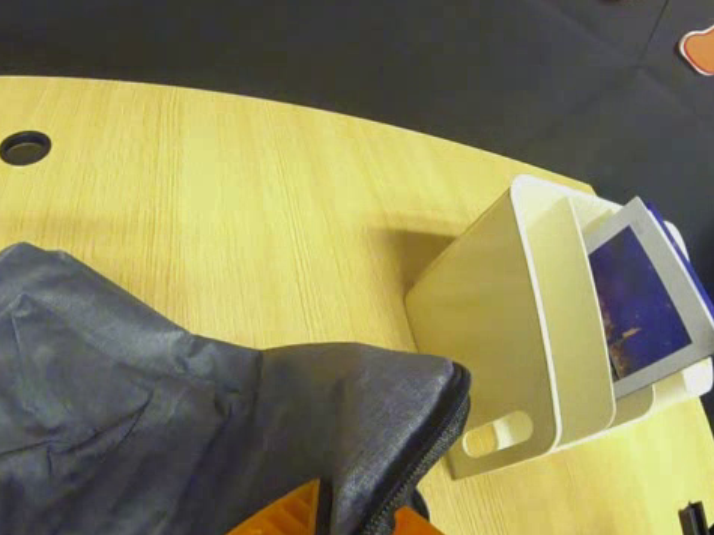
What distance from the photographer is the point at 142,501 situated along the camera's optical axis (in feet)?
0.87

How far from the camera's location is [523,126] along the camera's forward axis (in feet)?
2.42

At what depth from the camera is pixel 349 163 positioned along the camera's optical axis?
0.61 meters

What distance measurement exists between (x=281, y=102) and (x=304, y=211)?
210 mm

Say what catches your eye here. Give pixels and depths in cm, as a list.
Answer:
- bookshelf [411,242]: 57.7 cm
- schoolbag [95,445]: 27.4 cm

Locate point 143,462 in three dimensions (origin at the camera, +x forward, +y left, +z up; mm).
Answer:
(285, 148, -152)

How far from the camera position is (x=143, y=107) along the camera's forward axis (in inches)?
20.11

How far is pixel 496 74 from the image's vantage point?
0.61 m

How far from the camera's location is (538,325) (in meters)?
0.35

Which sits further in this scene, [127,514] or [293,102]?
[293,102]

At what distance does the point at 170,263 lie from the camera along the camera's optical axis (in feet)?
1.36

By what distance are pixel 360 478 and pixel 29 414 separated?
0.27m

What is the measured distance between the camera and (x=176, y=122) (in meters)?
0.52

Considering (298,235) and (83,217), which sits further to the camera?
(298,235)

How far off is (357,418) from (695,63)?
0.85 meters

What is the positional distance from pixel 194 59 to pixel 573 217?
1.518ft

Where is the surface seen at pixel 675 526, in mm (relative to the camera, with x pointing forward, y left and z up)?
(503, -490, -425)

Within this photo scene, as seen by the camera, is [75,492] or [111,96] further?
[111,96]
